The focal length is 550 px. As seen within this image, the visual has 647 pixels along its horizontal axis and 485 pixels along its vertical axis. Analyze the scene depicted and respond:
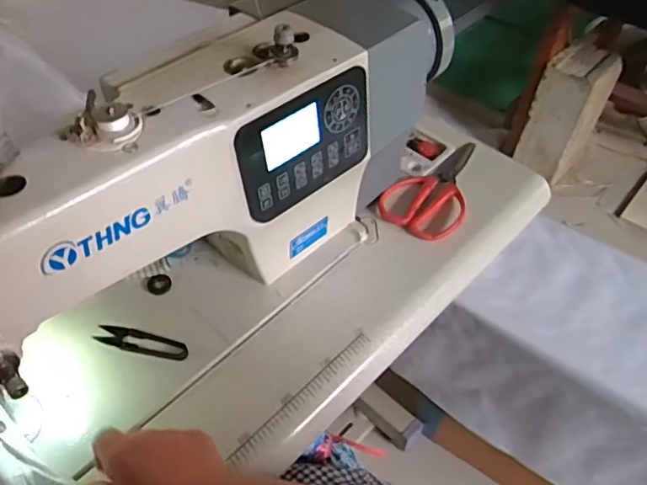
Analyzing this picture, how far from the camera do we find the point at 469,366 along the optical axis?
0.948 metres

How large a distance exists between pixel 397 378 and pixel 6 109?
1.052 m

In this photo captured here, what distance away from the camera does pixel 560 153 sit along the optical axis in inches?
67.62

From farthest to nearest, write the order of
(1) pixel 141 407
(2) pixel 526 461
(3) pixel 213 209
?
(2) pixel 526 461 > (1) pixel 141 407 > (3) pixel 213 209

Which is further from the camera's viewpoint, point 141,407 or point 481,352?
point 481,352

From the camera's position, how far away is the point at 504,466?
115.7 cm

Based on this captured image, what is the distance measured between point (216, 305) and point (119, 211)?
20.7 cm

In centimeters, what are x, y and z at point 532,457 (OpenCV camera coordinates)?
(37.5, 38.5, 98.9)

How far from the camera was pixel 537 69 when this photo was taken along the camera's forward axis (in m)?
1.600

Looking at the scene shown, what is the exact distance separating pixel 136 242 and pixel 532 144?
152.5 centimetres

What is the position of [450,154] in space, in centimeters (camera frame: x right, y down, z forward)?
(17.0, -11.8, 73.9)

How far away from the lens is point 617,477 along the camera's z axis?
2.893 feet

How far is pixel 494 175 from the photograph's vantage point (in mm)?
699

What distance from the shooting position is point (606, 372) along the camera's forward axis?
79.1cm

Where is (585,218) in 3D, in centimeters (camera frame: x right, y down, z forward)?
(80.2, -7.4, 169.7)

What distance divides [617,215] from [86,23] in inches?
85.15

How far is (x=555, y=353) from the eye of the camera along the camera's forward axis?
0.807 metres

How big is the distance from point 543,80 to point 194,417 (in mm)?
1452

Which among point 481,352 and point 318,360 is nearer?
point 318,360

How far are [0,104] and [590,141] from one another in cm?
176.4

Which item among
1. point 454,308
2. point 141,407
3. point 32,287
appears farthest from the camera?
point 454,308

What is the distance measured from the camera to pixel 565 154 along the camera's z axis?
1.737 meters

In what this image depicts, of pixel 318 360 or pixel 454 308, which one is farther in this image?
pixel 454 308
